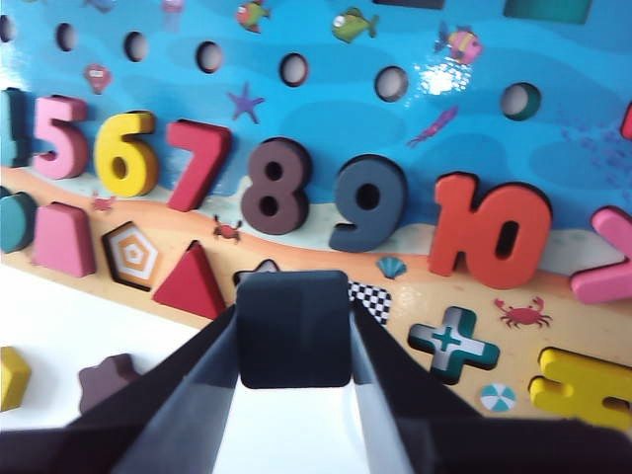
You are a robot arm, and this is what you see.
Guess how far the spot at pixel (513, 391) is from the lens. In mm, please. Digits only.
Answer: 178
Distance from the spot at pixel (265, 88) to the spot at pixel (82, 212), in mm? Digits only.
Answer: 117
How far back from the lens is the spot at pixel (55, 415), in mm? Digits only.
Answer: 251
The spot at pixel (395, 32) vs the spot at pixel (162, 111): is the first one farther from the camera? True or false?
Answer: false
